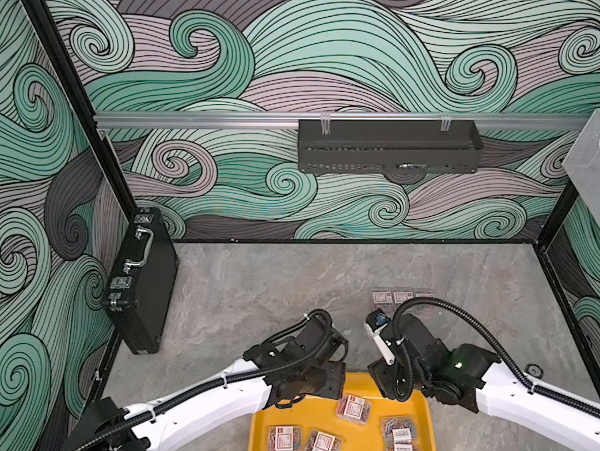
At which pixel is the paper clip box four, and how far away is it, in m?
(283, 440), 0.840 m
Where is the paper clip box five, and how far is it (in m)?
(321, 446), 0.830 m
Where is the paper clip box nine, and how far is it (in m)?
(396, 429), 0.855 m
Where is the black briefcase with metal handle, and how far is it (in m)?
(137, 296), 0.866 m
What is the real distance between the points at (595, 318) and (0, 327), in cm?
128.2
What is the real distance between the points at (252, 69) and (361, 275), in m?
0.57
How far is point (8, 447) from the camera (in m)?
0.74
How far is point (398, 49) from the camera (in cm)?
86.7
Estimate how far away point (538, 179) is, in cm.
112.6
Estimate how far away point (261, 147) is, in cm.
104.4
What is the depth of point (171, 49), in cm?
86.7
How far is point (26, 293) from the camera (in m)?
0.79
